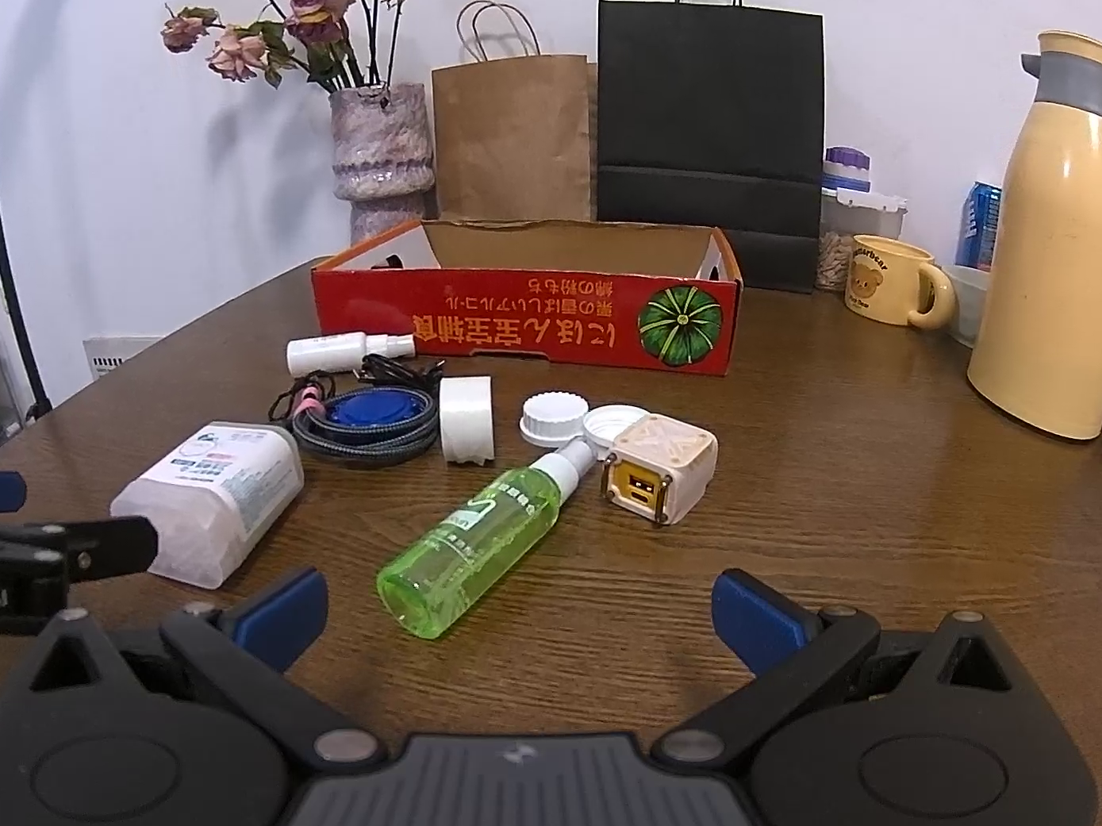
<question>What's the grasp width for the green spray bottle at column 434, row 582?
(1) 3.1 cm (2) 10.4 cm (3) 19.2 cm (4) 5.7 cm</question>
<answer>1</answer>
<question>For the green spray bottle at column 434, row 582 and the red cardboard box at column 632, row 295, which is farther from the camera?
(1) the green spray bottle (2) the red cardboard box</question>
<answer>2</answer>
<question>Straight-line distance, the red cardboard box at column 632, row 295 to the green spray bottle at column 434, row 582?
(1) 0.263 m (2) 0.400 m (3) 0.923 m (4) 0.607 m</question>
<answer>1</answer>
